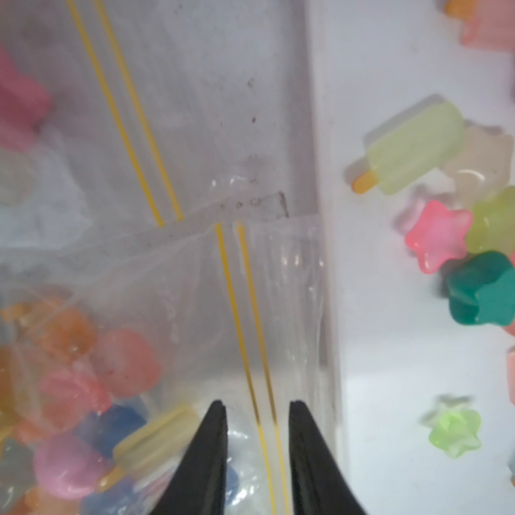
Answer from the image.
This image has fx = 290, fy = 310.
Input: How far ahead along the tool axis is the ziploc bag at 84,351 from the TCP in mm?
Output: About 8 millimetres.
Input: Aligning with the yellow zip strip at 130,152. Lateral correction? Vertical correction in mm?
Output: Left: 37 millimetres and up: 75 millimetres.
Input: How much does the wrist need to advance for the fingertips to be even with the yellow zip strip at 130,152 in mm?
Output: About 20 millimetres.
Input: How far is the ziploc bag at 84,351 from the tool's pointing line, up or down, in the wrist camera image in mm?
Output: Up: 20 millimetres.
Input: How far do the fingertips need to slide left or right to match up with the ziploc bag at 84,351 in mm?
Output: Left: 58 millimetres.
